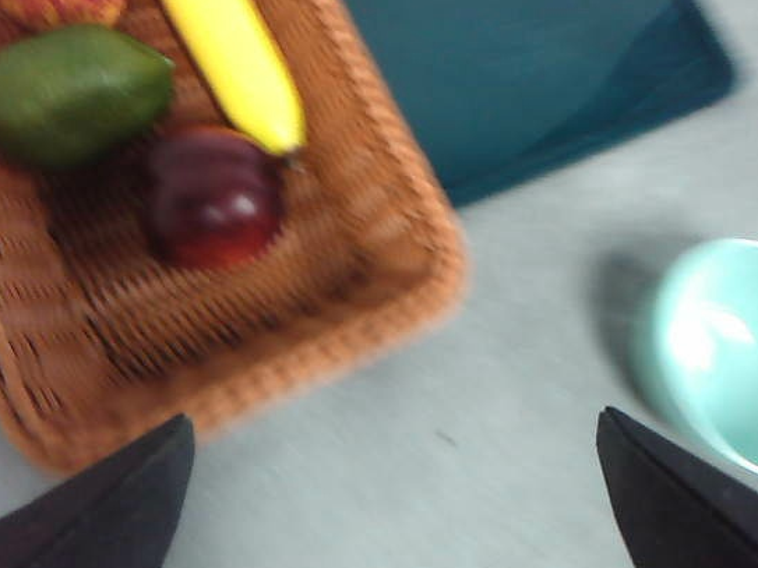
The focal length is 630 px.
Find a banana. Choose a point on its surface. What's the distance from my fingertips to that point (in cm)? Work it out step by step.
Where the fingertips would meet: pixel (403, 429), depth ≈ 12.3 cm
Banana: pixel (222, 38), depth ≈ 30.4 cm
Ahead = object depth − fingertip depth = 30.4 − 12.3 = 18.1 cm
Right of the fingertips ≈ -8.5 cm
Down from the fingertips ≈ -14.4 cm
Straight-line distance = √(ahead² + right² + down²) = √(18.1² + (-8.5)² + (-14.4)²) = 24.6 cm
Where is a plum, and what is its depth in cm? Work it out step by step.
Position in the image: (212, 198)
Edge pixels: (213, 127), (213, 265)
Size in the image = 265 − 127 = 138 px
Real size ≈ 6.0 cm
Depth = focal length × real size / size in the image = 630 × 6.0 / 138 = 27.4 cm
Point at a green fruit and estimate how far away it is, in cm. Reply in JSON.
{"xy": [70, 91], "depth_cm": 27.2}
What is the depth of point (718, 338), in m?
0.380
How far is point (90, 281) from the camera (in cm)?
30.0
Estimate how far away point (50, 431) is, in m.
0.231
